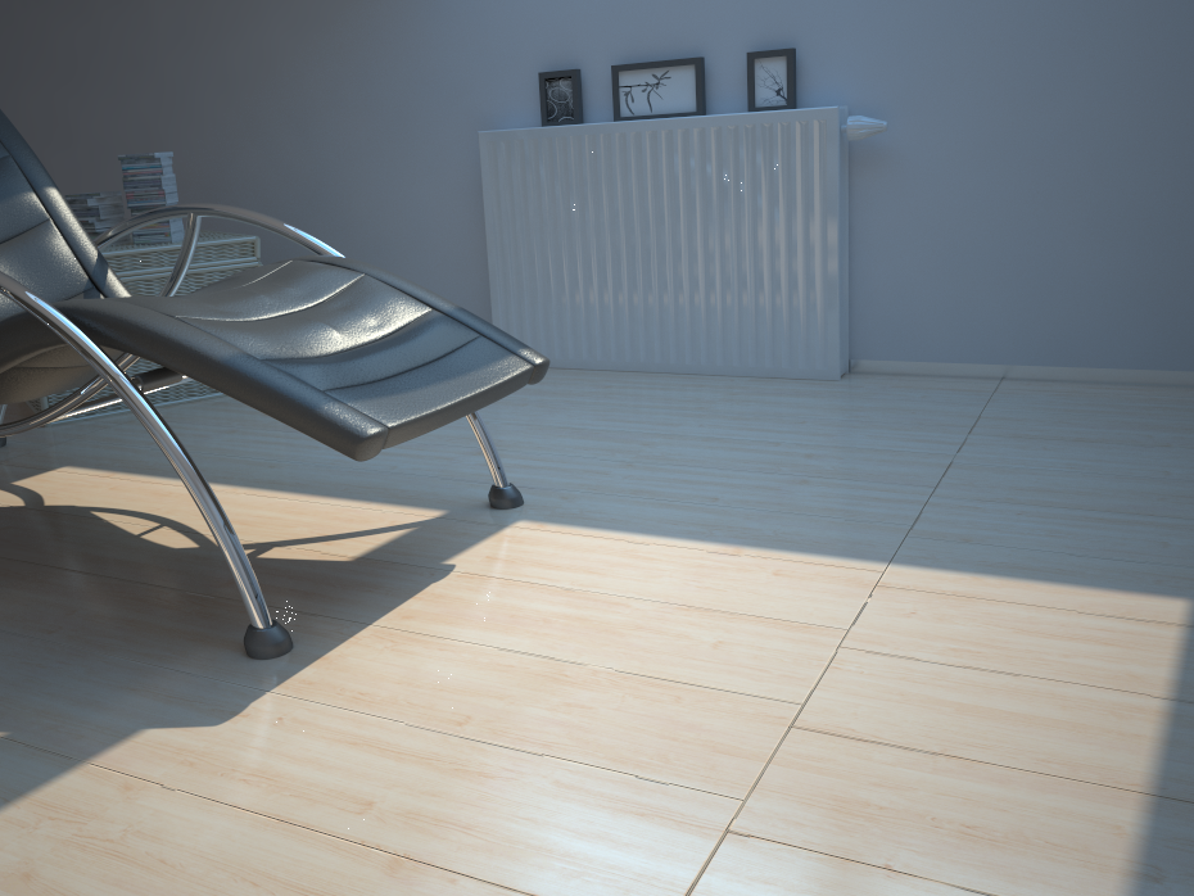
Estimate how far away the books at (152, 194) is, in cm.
377.9
